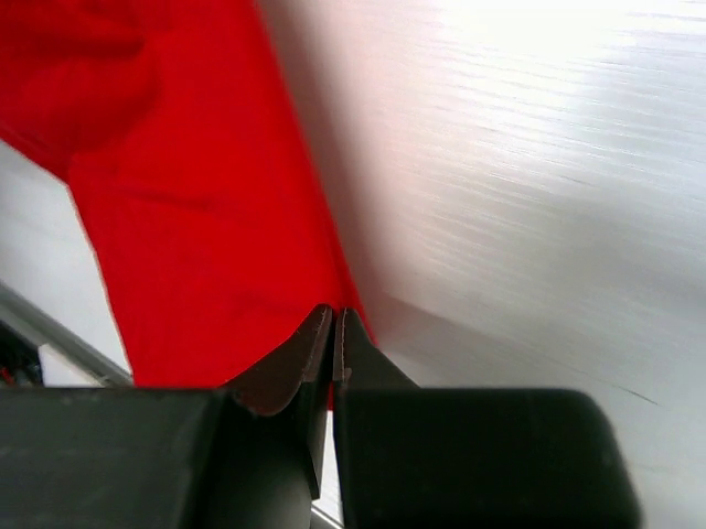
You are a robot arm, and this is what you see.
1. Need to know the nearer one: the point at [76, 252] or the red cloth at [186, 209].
red cloth at [186, 209]
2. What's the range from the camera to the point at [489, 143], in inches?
5.6
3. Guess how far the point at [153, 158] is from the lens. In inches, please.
6.9
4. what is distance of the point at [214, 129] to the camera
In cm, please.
15.5
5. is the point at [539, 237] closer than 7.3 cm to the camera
No.
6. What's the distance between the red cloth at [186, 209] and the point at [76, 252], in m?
0.181
